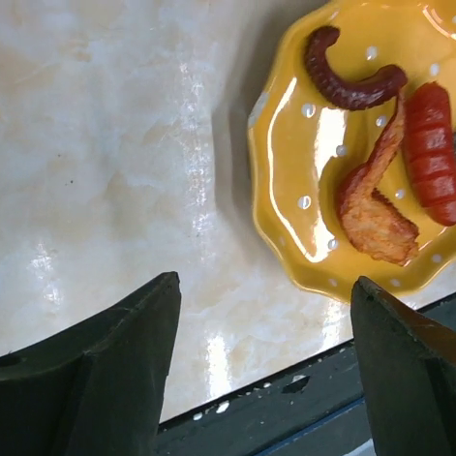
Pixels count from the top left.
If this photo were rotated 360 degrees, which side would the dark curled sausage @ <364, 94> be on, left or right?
right
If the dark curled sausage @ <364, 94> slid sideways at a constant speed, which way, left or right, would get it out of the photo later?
left
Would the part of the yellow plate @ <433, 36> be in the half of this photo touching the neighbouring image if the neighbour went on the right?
yes
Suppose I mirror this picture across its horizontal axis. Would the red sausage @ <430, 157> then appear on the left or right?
right
